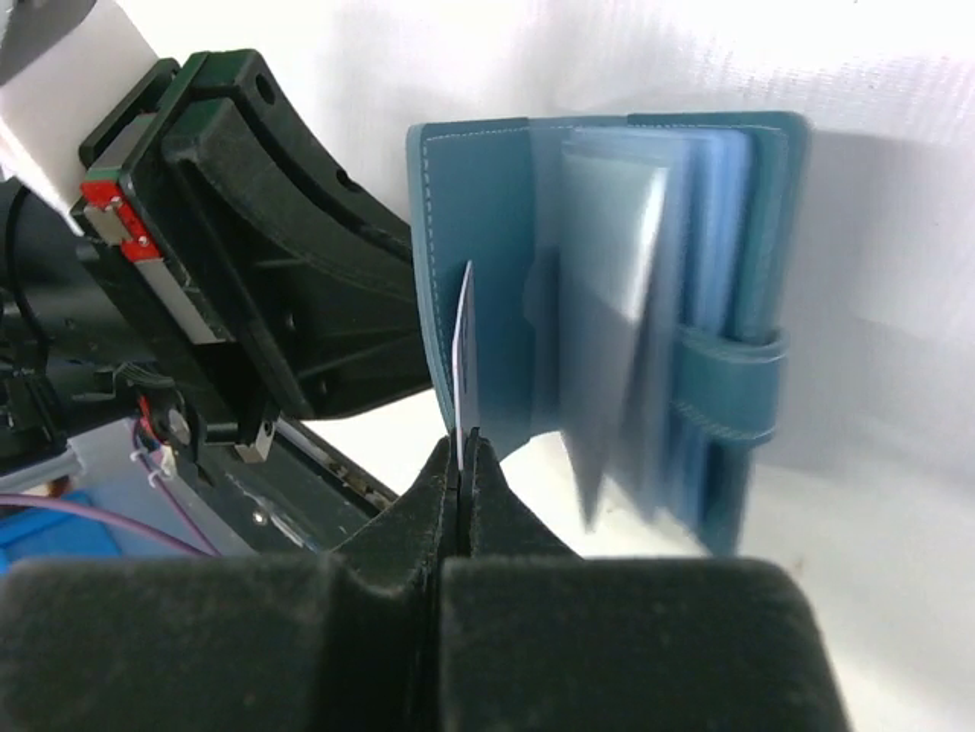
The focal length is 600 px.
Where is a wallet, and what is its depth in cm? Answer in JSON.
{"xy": [620, 243], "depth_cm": 12.2}
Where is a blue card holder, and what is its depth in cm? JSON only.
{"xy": [485, 179], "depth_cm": 13.8}
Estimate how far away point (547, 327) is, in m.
0.162
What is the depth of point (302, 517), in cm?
38.6
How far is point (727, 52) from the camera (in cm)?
14.4
